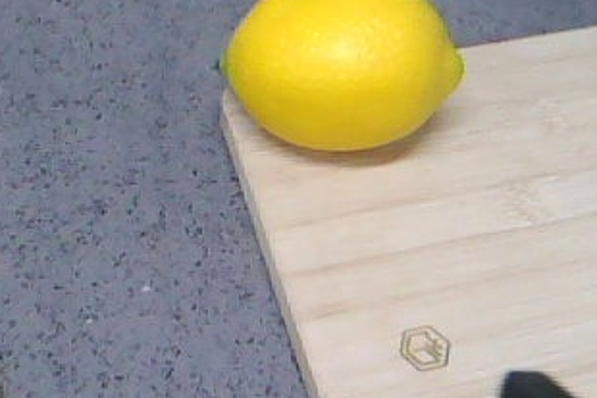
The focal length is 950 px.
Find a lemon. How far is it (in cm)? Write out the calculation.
Pixel: (341, 62)
Edge pixels: (246, 109), (439, 13)
Size in pixels = √((439 - 246)² + (109 - 13)²) = 216 px
Actual size ≈ 7.9 cm
Distance = focal length × actual size / size in pixels = 950 × 7.9 / 216 = 34.7 cm
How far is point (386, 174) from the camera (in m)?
0.372
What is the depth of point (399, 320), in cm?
32.8
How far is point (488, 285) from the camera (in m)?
0.339
